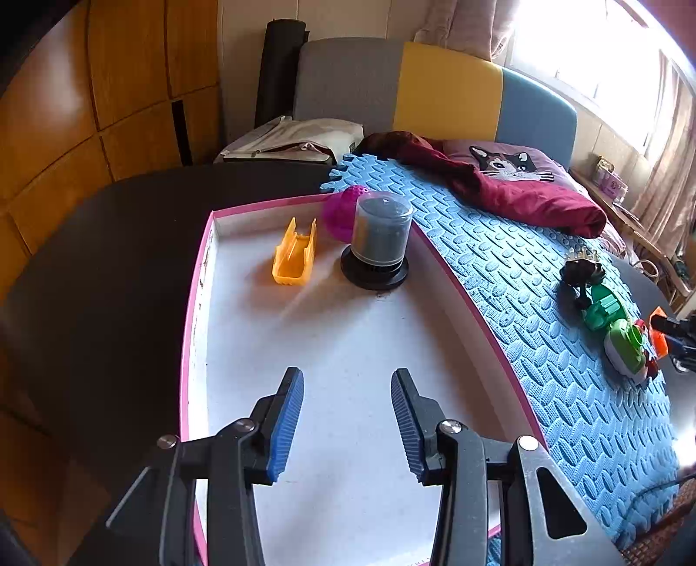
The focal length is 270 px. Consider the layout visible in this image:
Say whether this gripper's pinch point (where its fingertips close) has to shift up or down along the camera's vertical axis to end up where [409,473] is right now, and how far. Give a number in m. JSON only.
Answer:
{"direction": "down", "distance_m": 0.061}

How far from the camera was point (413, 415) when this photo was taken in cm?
8.2

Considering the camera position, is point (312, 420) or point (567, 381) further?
point (567, 381)

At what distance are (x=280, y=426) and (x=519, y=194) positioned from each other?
0.438 meters

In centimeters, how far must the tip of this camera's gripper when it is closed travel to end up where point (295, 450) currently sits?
5.5

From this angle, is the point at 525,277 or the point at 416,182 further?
the point at 416,182

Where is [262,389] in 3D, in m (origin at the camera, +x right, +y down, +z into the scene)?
(-0.052, 0.053, 0.154)

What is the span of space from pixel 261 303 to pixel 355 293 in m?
0.073

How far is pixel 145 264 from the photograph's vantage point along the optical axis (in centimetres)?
24.7

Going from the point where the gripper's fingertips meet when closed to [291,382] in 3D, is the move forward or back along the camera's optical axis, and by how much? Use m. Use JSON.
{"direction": "back", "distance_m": 0.022}

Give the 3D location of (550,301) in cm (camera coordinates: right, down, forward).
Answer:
(22.1, -0.3, 22.6)

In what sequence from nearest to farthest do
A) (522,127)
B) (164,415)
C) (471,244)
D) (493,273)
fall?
(164,415) < (493,273) < (471,244) < (522,127)

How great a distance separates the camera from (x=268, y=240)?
245mm

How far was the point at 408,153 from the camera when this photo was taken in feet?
1.375

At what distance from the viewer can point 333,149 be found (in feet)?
1.664

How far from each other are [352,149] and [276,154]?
211 mm

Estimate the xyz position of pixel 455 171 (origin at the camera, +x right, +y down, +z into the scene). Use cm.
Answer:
(17.6, -21.2, 36.4)

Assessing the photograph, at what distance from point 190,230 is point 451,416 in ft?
1.105

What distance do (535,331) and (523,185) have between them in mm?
331

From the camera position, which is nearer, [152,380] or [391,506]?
[391,506]

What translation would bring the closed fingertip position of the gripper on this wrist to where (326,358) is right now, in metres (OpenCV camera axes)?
(-0.012, 0.001, 0.041)

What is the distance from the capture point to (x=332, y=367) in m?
0.167

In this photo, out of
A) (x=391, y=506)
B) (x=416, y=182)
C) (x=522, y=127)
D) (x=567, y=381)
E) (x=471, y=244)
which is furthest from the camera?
(x=522, y=127)

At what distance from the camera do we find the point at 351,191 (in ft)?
0.708

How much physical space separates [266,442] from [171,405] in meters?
0.128

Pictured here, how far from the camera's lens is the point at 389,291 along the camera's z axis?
213mm

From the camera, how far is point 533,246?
291 millimetres
